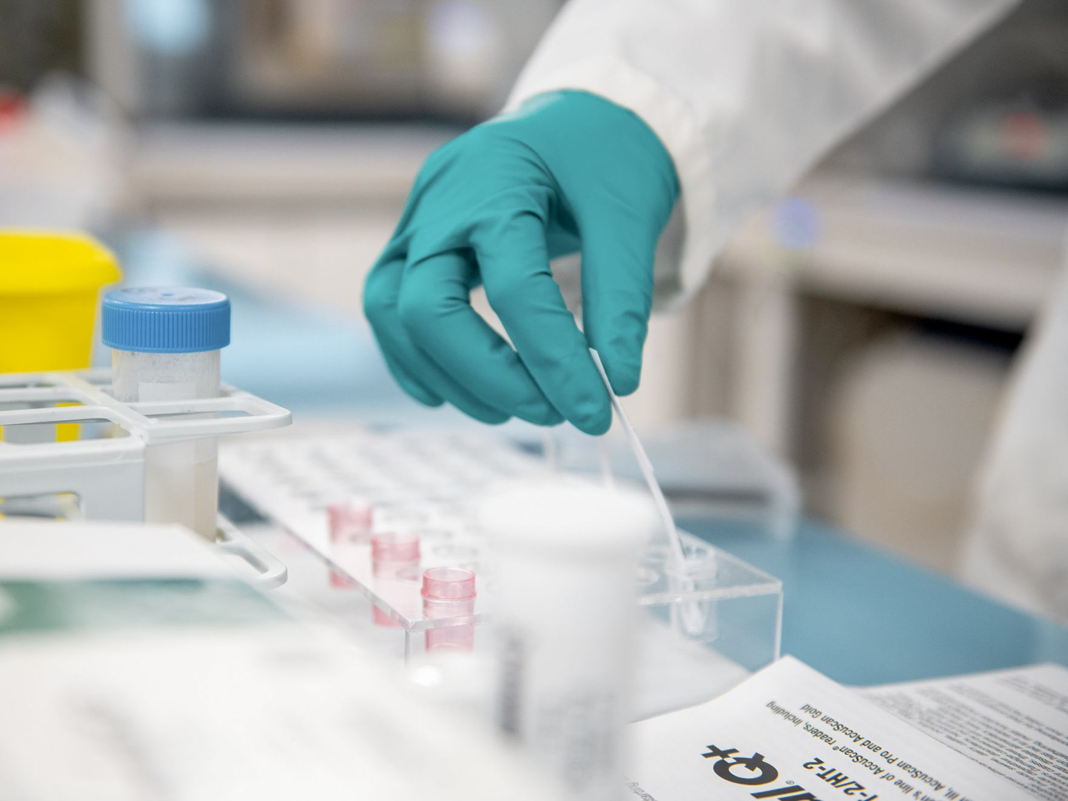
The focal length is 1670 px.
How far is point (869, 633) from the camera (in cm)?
54.9
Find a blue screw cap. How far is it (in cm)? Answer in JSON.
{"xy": [165, 320], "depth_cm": 44.2}
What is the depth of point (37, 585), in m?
0.358
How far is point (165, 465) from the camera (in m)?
0.446
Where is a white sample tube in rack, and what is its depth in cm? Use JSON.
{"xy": [170, 371], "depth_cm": 45.1}
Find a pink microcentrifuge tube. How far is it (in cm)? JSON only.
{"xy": [392, 563], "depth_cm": 46.8}
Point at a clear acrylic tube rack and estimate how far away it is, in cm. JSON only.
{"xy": [454, 538], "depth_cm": 50.2}
